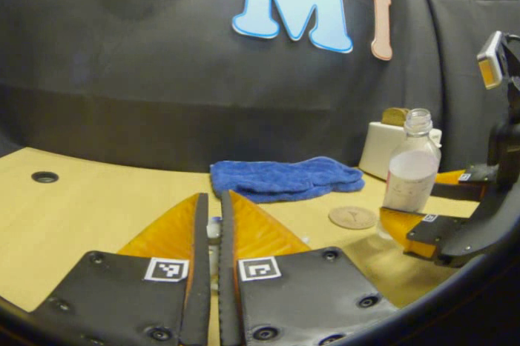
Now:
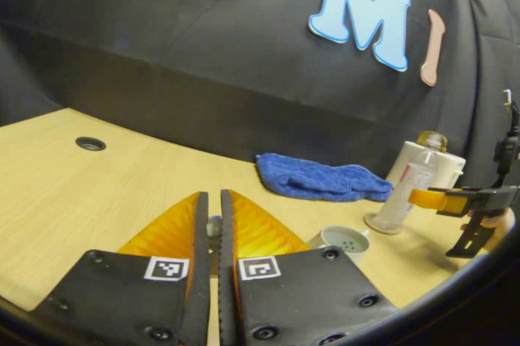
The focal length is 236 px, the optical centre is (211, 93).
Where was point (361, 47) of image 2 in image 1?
[295, 37]
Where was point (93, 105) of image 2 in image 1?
[47, 141]
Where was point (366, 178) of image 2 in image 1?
[333, 170]
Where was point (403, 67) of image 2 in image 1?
[348, 48]
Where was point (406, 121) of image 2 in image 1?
[367, 102]
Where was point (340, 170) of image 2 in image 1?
[301, 165]
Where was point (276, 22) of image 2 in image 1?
[197, 31]
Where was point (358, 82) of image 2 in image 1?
[300, 73]
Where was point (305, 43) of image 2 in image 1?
[233, 45]
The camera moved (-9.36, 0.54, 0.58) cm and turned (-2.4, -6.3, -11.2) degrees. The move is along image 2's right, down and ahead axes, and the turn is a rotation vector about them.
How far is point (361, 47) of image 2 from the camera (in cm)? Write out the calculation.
Same point in image 1: (295, 37)
Lens distortion: too large to triangulate
Depth by eye ≈ 54.5 cm
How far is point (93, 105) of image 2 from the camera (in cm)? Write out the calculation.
Same point in image 1: (47, 141)
Lens distortion: too large to triangulate
Depth by eye ≈ 54.0 cm
